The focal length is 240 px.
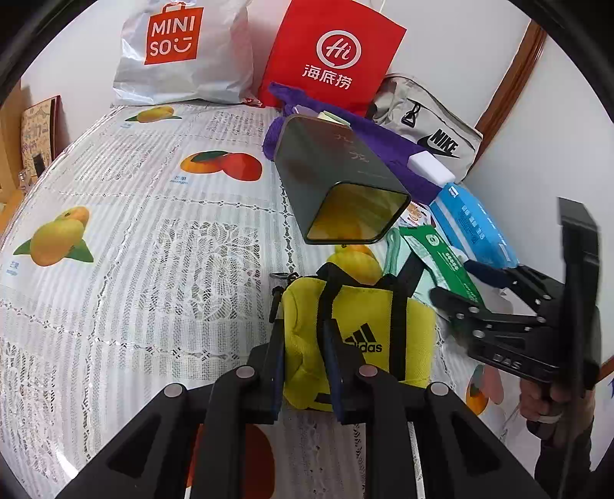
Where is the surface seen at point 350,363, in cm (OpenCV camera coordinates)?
(1.8, 3.6, 8.2)

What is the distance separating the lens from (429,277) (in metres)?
0.200

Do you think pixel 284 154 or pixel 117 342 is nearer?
pixel 117 342

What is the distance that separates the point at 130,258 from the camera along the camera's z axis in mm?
124

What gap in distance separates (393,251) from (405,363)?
0.116m

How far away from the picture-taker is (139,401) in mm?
81

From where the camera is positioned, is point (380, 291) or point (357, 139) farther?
point (357, 139)

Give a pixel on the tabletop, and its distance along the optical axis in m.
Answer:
(153,230), 0.142 m

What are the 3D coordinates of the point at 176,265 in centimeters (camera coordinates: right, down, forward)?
(-8.0, -0.1, 13.4)

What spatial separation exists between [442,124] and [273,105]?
0.385m

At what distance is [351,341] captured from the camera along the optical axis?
12.3 cm

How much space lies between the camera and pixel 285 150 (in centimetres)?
20.3

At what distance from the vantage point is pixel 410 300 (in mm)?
137

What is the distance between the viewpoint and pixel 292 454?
92mm

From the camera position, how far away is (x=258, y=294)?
142 mm

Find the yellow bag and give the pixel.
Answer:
(356, 338)

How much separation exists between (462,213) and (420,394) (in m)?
0.281

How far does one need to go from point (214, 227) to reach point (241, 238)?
0.072ft

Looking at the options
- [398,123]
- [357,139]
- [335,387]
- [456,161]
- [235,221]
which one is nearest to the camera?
[335,387]
